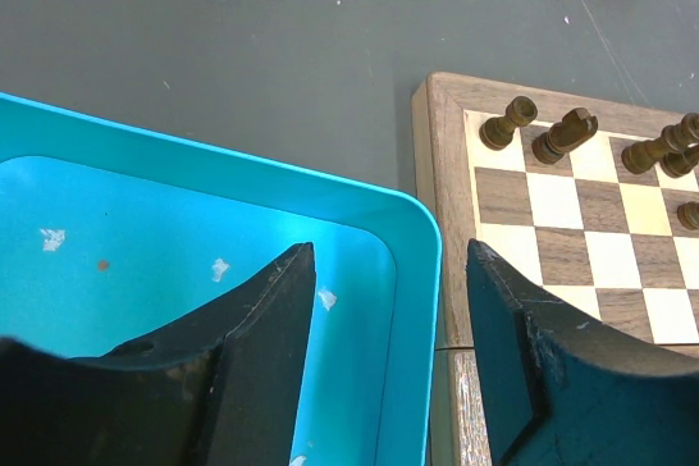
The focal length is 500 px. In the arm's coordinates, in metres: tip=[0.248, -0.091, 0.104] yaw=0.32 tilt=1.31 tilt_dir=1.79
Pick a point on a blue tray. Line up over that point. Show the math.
Blue tray: pixel (110, 228)
Spot straight below the gripper: (325, 309)
Error right in the picture ~ -0.094 m
Error up in the picture ~ 0.027 m
Picture right, in the arm's axes = (cos(yaw), sin(yaw)) = (cos(0.32), sin(0.32)) = (0.949, 0.315)
Picture up, in the arm's axes = (-sin(yaw), cos(yaw)) = (-0.315, 0.949)
Move = error right * picture right + error up * picture up = -0.094 * (0.949, 0.315) + 0.027 * (-0.315, 0.949) = (-0.098, -0.004) m
New position = tip + move = (0.248, -0.091) + (-0.098, -0.004) = (0.150, -0.095) m
Distance to move = sqrt((-0.098)**2 + (-0.004)**2) = 0.098 m
Lined up to begin with (within 0.02 m)? 0.098 >= 0.02, so no
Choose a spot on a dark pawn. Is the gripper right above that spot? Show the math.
Dark pawn: pixel (676, 164)
Spot straight below the gripper: (325, 309)
Error right in the picture ~ 0.198 m
Error up in the picture ~ 0.089 m
Picture right, in the arm's axes = (cos(yaw), sin(yaw)) = (cos(0.32), sin(0.32)) = (0.949, 0.315)
Picture up, in the arm's axes = (-sin(yaw), cos(yaw)) = (-0.315, 0.949)
Move = error right * picture right + error up * picture up = 0.198 * (0.949, 0.315) + 0.089 * (-0.315, 0.949) = (0.160, 0.147) m
New position = tip + move = (0.248, -0.091) + (0.160, 0.147) = (0.408, 0.056) m
Distance to move = sqrt(0.160**2 + 0.147**2) = 0.217 m
Lined up (within 0.02 m)? 0.217 >= 0.02, so no
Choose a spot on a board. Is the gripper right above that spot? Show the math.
Board: pixel (588, 228)
Spot straight below the gripper: (325, 309)
Error right in the picture ~ 0.133 m
Error up in the picture ~ 0.045 m
Picture right, in the arm's axes = (cos(yaw), sin(yaw)) = (cos(0.32), sin(0.32)) = (0.949, 0.315)
Picture up, in the arm's axes = (-sin(yaw), cos(yaw)) = (-0.315, 0.949)
Move = error right * picture right + error up * picture up = 0.133 * (0.949, 0.315) + 0.045 * (-0.315, 0.949) = (0.112, 0.085) m
New position = tip + move = (0.248, -0.091) + (0.112, 0.085) = (0.360, -0.006) m
Distance to move = sqrt(0.112**2 + 0.085**2) = 0.141 m
Lined up (within 0.02 m)? 0.141 >= 0.02, so no
